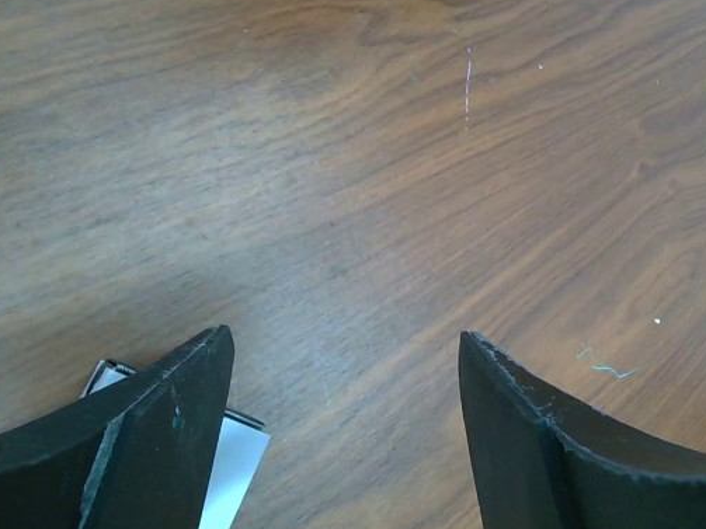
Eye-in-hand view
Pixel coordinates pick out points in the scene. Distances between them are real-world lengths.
The estimated distance from the spot at x=142, y=62 to the spot at x=160, y=219 is 6.0 cm.
The vector from the spot at x=461, y=274 to the spot at x=306, y=327 has a length of 8.5 cm.
The image puts the spot at x=142, y=62 at a depth of 20.6 cm.
The range from the camera to the spot at x=469, y=316 is 26.9 cm.
The estimated distance from the spot at x=389, y=437 to the spot at x=469, y=316 is 7.0 cm.
Between the spot at x=306, y=327 and the spot at x=556, y=257, the lens is nearest to the spot at x=306, y=327.
